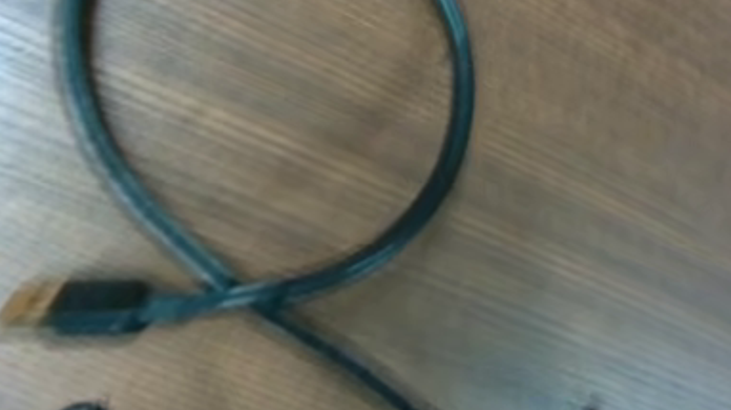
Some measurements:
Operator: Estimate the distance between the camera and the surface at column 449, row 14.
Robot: About 6.4 inches
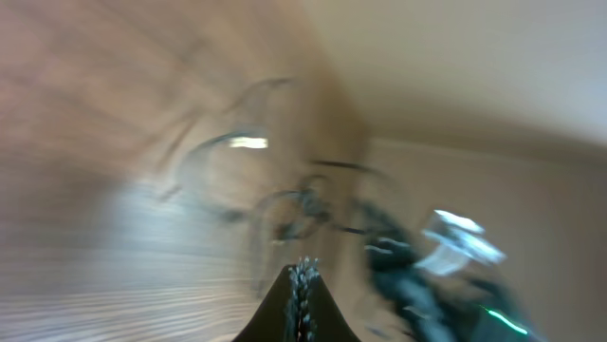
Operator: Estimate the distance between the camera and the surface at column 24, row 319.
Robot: About 11.0 inches
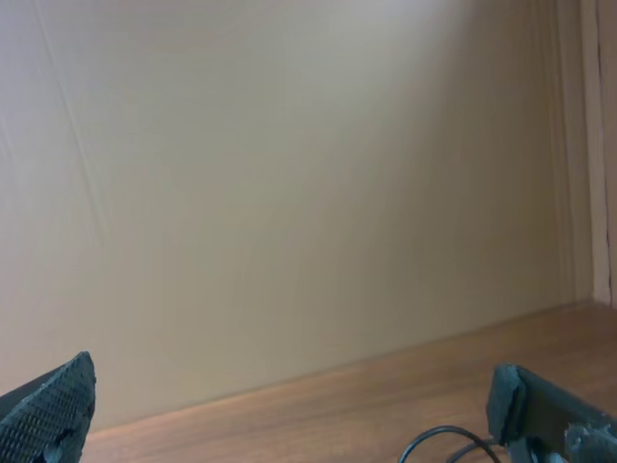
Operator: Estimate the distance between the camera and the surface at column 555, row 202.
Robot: About 27.0 inches
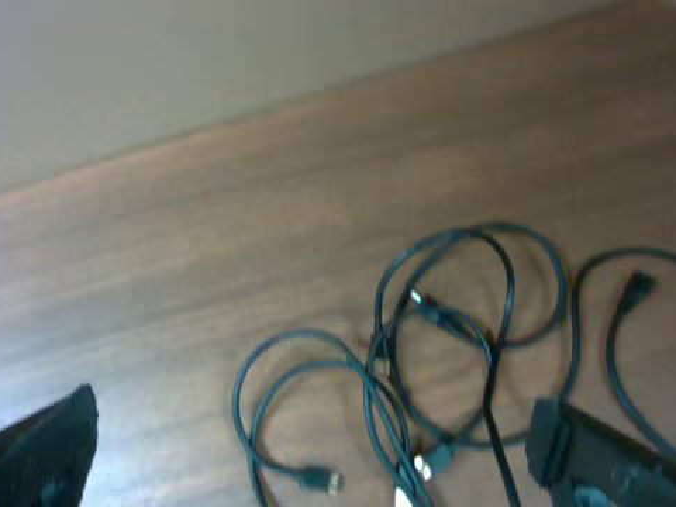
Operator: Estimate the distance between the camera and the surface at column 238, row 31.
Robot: About 17.9 inches
